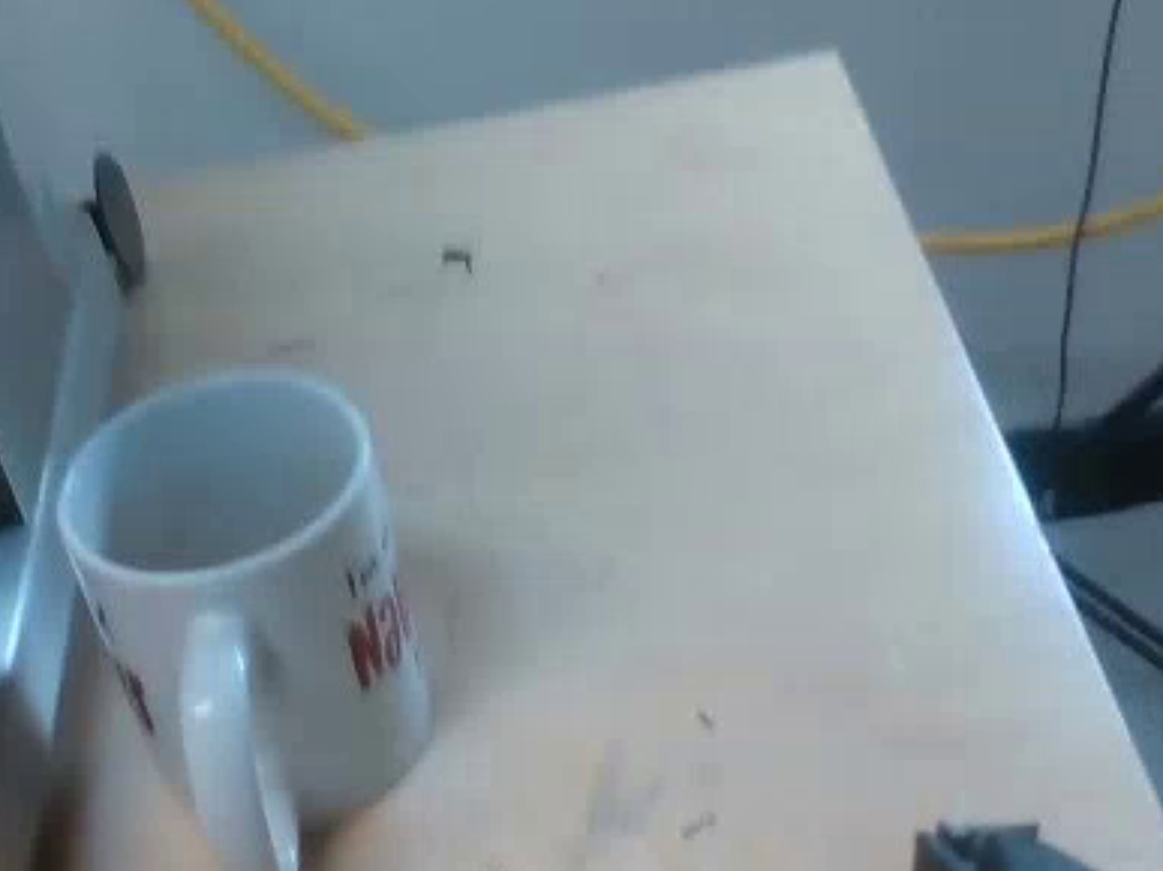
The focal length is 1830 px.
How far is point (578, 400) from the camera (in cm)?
61.0
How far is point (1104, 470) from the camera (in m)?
1.566
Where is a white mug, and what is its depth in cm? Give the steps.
Location: (220, 512)
Endpoints: (179, 385), (338, 816)
Span in pixels = √((338 − 179)² + (816 − 385)²) = 459 px
True span ≈ 12.3 cm
Distance = focal length × true span / span in pixels = 1830 × 12.3 / 459 = 49.0 cm
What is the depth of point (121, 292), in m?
0.713
